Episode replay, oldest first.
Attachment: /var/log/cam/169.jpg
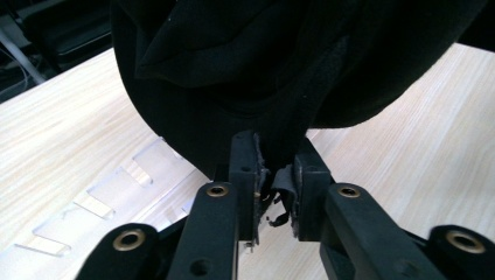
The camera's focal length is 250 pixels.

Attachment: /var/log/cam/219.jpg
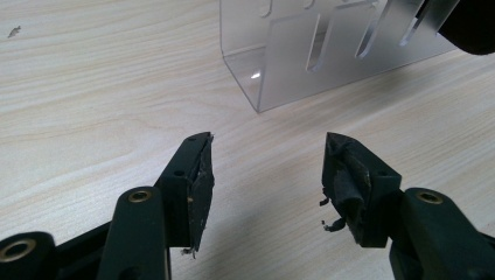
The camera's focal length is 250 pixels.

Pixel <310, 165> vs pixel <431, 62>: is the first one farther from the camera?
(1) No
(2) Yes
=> (1)
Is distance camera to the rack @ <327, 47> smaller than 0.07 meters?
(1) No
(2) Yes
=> (1)
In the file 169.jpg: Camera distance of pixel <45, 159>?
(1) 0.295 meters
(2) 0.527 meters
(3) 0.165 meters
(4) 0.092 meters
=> (1)
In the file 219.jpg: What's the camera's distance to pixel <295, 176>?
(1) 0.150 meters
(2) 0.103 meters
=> (1)
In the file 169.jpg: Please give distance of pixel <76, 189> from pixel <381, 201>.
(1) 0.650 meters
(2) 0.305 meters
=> (2)
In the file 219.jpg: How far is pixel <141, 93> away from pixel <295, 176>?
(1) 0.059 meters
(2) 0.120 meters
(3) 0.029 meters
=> (2)
